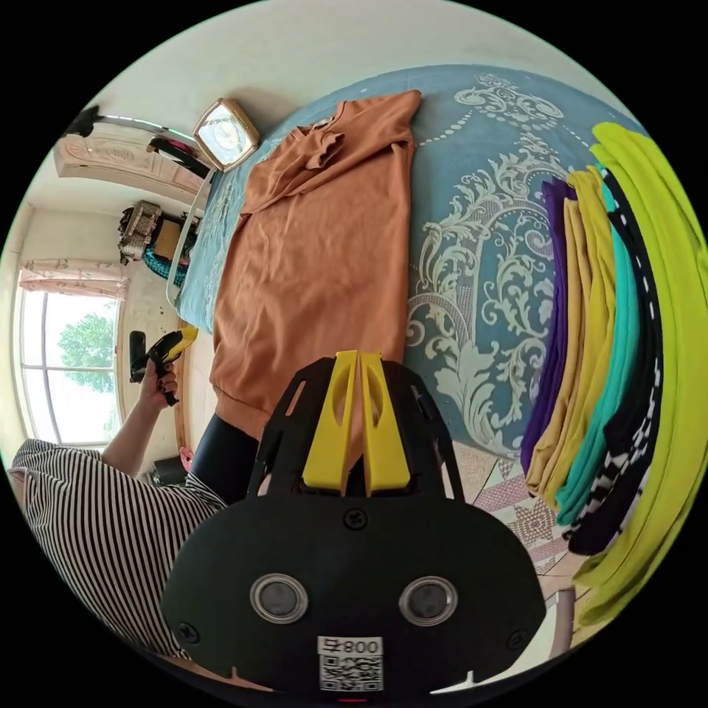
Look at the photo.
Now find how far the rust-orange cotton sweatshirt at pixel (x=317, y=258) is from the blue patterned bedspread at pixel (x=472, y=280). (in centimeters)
25.7
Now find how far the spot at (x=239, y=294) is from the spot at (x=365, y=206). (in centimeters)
39.2
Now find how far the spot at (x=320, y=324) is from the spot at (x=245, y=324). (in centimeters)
23.9
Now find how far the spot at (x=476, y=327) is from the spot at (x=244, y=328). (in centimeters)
46.1
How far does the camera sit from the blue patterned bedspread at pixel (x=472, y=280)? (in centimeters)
21.7
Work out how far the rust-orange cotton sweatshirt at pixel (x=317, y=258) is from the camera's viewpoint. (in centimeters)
33.9
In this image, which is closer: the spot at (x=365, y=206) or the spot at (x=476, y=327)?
spot at (x=476, y=327)
